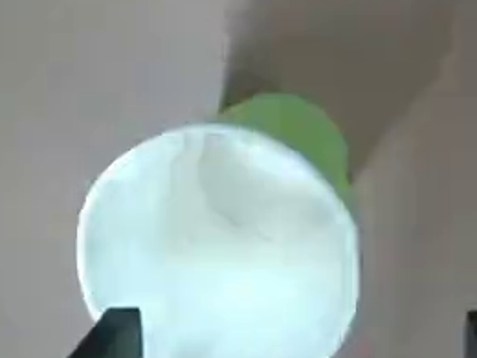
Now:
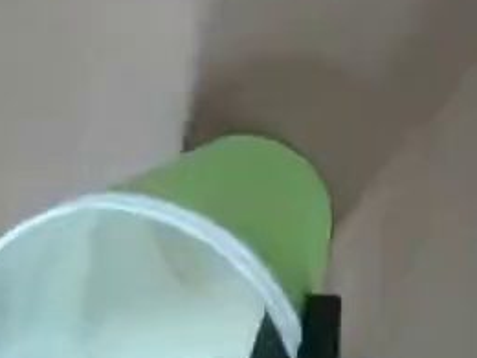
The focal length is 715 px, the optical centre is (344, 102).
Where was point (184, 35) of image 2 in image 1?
[218, 9]
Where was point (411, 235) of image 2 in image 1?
[421, 176]
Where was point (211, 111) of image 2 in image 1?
[245, 74]
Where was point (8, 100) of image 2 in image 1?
[65, 71]
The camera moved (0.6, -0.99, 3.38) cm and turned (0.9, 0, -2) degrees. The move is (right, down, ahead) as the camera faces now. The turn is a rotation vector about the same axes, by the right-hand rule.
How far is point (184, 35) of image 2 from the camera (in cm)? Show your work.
Same point in image 1: (218, 9)
Lens distortion: small
With the camera's turn undone = (218, 9) rotated by (-0.9, 0, 2) degrees = (221, 16)
Parallax in x = 221 - 184 = 37 px
Pixels from centre = 221 - 344 = -123 px
Depth = (focal length * move right - pixels from centre * move ahead) / parallax = (715 * 0.6 - (-123) * 3.38) / 37 = (429 - (-415.74)) / 37 = 844.74 / 37 = 22.8 cm
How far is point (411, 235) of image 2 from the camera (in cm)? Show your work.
Same point in image 1: (421, 176)
Lens distortion: small
With the camera's turn undone = (421, 176) rotated by (-0.9, 0, 2) degrees = (418, 190)
Parallax in y = 190 - 235 = -45 px
Pixels from centre = 190 - 102 = 88 px
Depth = (focal length * move down - pixels from centre * move ahead) / parallax = (715 * (-0.99) - 88 * 3.38) / (-45) = (-707.85 - 297.44) / (-45) = -1005.29 / (-45) = 22.3 cm
